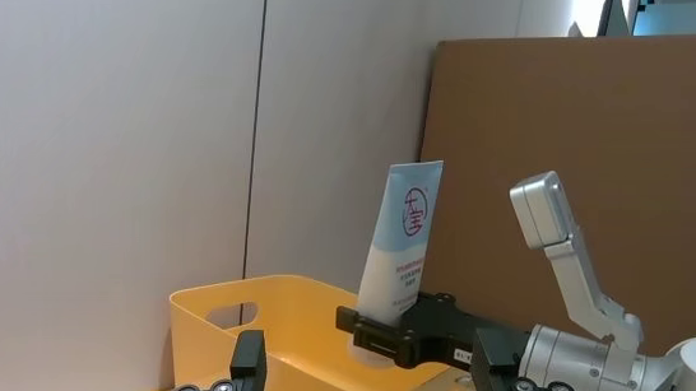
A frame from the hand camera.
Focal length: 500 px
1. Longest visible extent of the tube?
Roughly 12.7cm
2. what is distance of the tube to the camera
Roughly 39.1cm
